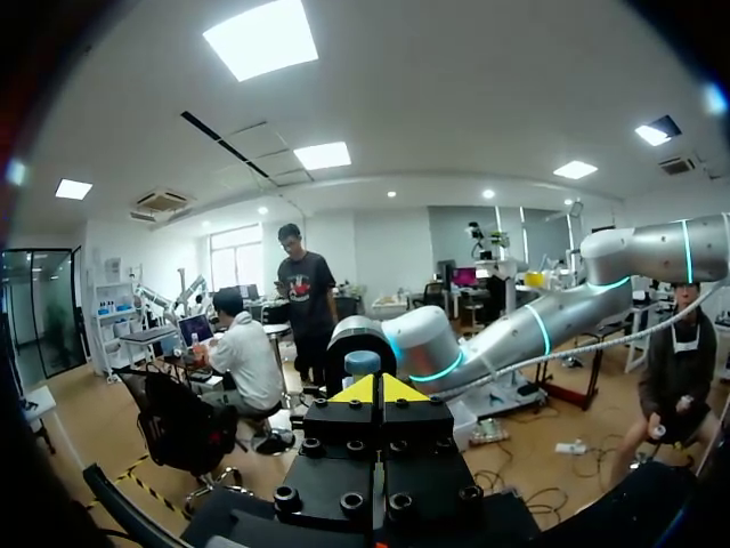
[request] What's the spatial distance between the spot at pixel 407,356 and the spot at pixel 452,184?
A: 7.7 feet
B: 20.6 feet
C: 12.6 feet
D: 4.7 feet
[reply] C
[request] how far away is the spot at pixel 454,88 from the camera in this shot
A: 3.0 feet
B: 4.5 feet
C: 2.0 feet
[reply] B
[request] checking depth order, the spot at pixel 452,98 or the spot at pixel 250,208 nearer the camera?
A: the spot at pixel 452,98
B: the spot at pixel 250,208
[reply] A
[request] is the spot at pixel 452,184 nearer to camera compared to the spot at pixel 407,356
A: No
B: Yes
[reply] A
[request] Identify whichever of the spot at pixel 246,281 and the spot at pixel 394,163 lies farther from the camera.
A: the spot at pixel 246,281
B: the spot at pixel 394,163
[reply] A
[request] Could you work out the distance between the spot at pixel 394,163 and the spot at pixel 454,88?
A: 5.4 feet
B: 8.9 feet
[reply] A
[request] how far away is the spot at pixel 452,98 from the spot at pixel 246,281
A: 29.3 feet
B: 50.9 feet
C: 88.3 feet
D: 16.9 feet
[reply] D
